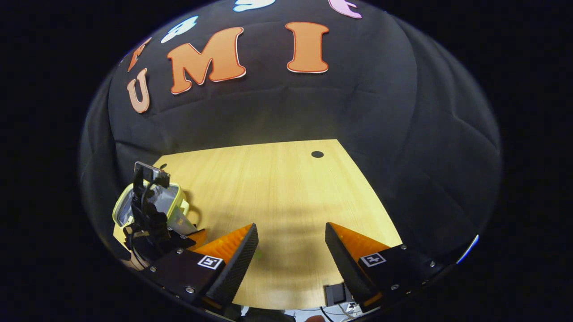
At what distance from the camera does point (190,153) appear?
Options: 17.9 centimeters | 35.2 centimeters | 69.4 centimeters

69.4 centimeters

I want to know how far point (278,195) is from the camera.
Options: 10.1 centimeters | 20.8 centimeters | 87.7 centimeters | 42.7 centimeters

42.7 centimeters

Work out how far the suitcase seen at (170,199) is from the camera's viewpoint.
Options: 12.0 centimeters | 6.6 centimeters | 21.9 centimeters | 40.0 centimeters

40.0 centimeters

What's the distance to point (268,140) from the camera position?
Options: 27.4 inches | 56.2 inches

27.4 inches

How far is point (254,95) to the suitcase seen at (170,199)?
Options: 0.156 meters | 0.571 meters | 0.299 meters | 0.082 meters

0.571 meters

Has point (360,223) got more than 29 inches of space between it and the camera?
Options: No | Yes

No

